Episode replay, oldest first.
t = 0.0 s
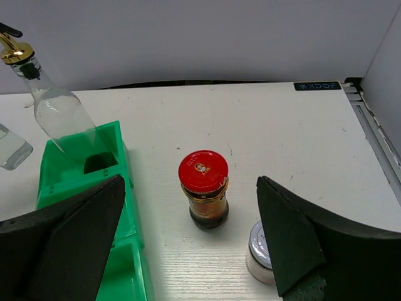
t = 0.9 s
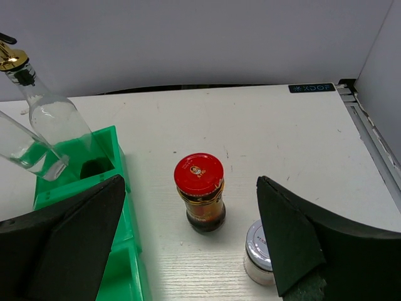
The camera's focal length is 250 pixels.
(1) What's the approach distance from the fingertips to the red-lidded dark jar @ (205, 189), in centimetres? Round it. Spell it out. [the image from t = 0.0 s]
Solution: Eight centimetres
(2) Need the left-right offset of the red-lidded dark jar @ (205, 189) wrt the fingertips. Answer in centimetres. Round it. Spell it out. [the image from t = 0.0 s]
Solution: One centimetre right
